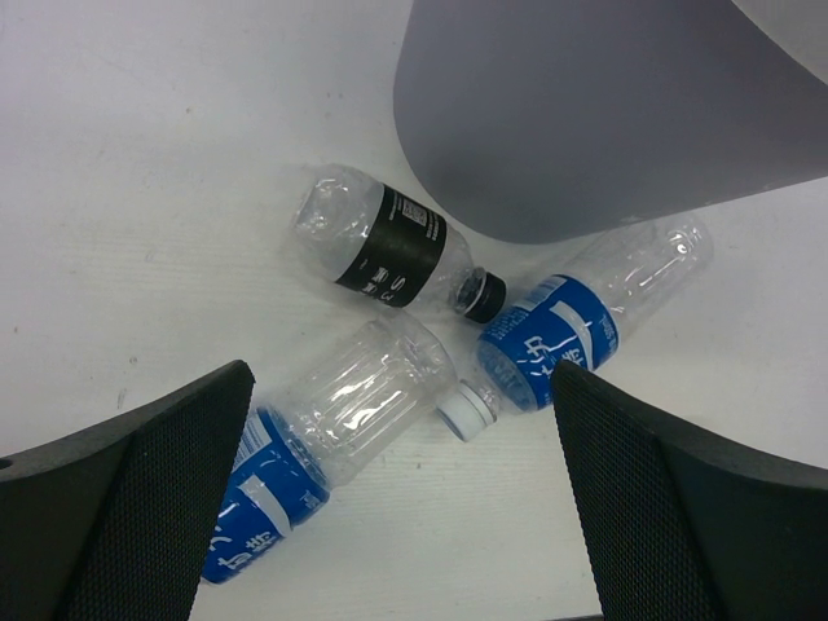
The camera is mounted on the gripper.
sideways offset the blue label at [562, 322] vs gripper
Approximately 0.090 m to the right.
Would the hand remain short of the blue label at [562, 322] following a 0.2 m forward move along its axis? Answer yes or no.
No.
